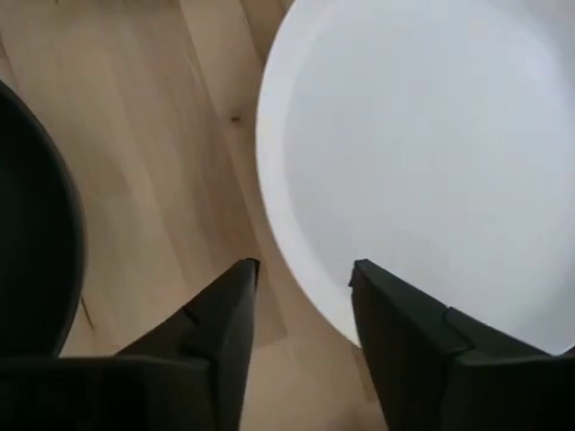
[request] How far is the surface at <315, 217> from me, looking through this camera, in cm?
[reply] 23.7 cm
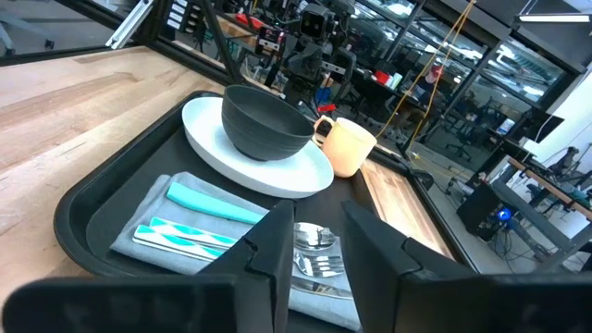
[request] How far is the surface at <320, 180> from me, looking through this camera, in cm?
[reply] 48.0 cm
